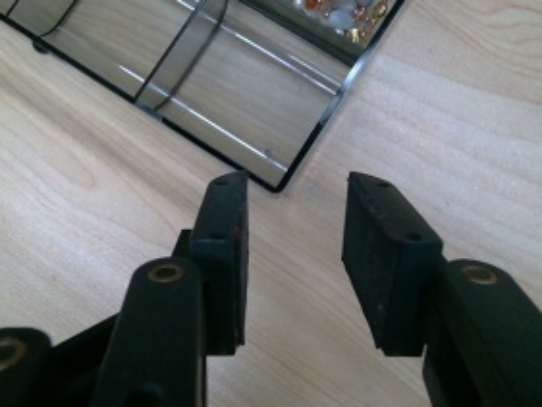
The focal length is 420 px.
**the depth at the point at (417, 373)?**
About 0.16 m.

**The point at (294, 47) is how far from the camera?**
About 0.17 m.

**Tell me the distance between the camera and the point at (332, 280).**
About 0.17 m.

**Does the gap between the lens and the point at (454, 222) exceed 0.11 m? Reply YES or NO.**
YES.

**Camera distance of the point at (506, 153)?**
About 0.17 m.

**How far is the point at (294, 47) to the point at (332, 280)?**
About 0.10 m.

